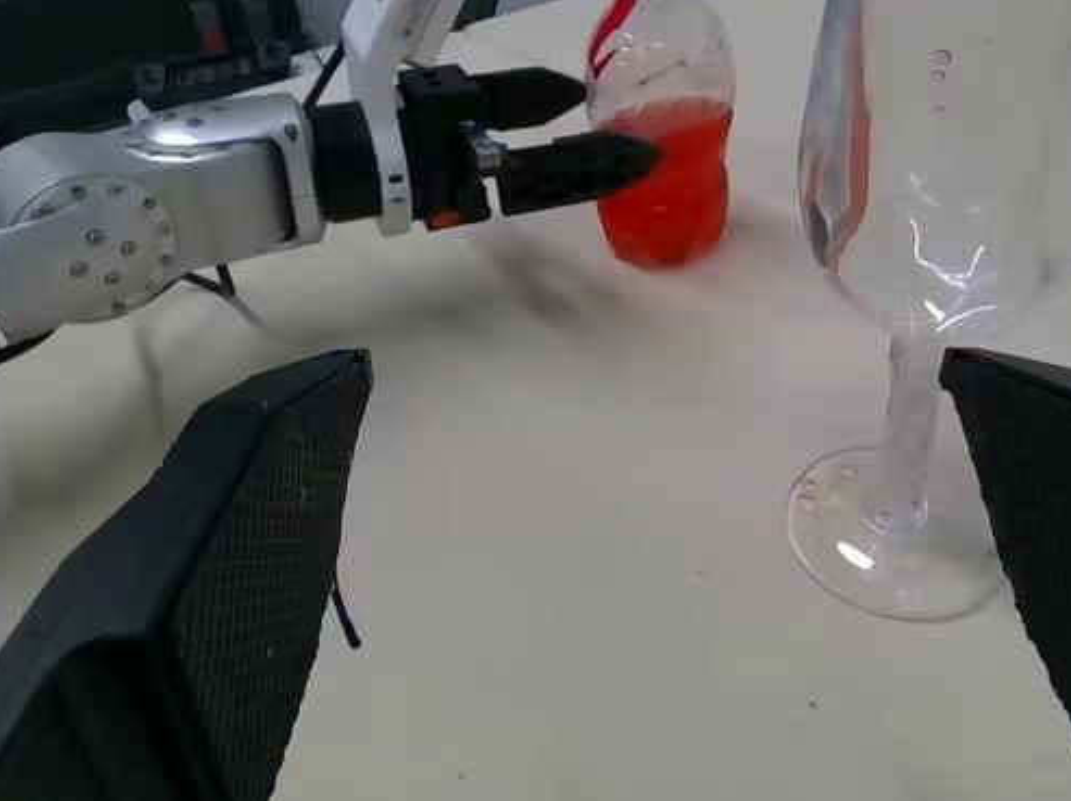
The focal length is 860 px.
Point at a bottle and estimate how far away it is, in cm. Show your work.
Pixel: (659, 74)
Endpoints: (587, 92), (733, 92)
Size in pixels = 733 − 587 = 146 px
Real size ≈ 6.2 cm
Depth = focal length × real size ÷ size in pixels = 860 × 6.2 ÷ 146 = 36.5 cm
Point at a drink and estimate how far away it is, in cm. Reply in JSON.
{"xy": [663, 222], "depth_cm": 38.9}
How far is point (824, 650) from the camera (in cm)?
24.1
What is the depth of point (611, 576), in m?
0.268
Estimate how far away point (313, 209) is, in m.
0.334
